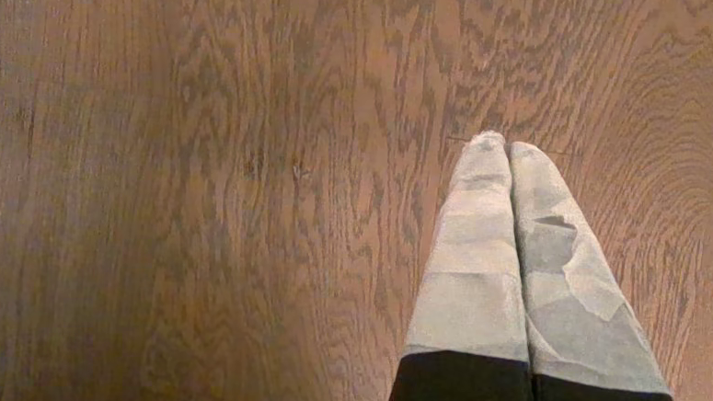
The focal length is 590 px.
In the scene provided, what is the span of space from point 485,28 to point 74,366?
0.507m

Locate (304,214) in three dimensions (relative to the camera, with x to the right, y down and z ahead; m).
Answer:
(-0.046, 0.013, 0.576)

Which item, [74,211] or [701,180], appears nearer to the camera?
[701,180]

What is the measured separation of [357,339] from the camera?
0.579 meters

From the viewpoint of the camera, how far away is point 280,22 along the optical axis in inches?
22.19

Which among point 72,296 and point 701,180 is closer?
point 701,180

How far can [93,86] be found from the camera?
1.943 feet

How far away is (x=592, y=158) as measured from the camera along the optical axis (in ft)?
1.744

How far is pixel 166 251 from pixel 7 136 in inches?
7.15

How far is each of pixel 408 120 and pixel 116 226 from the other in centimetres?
29.4

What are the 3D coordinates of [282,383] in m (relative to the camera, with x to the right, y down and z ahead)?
(-0.068, 0.177, 0.593)

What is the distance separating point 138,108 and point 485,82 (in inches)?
12.78

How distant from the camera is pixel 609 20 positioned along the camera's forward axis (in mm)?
518

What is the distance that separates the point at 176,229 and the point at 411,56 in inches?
10.84

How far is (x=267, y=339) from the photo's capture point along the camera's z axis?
59.1cm

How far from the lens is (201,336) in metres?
0.599

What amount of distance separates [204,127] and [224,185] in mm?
57

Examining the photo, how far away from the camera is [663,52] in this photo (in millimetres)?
513

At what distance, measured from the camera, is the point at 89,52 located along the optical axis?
590 millimetres

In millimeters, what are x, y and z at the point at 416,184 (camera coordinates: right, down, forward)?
(58, -15, 558)
